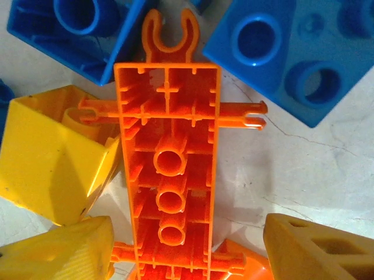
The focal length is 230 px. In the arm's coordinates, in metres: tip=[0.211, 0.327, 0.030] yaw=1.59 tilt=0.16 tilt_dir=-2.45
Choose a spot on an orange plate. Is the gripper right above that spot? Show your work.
Orange plate: pixel (169, 163)
Where the gripper would land: (187, 227)
Gap right in the picture ~ -0.005 m
Gap up in the picture ~ 0.031 m
Picture right, in the arm's axes = (cos(yaw), sin(yaw)) = (cos(1.59), sin(1.59)) = (-0.019, 1.000)
Picture up, in the arm's axes = (-sin(yaw), cos(yaw)) = (-1.000, -0.019)
Move = gap right * picture right + gap up * picture up = -0.005 * (-0.019, 1.000) + 0.031 * (-1.000, -0.019) = (-0.031, -0.006) m
Target = tip + move = (0.211, 0.327) + (-0.031, -0.006) = (0.180, 0.321) m
Distance to move = sqrt((-0.031)**2 + (-0.006)**2) = 0.032 m
Lined up (within 0.02 m)? 0.032 >= 0.02, so no
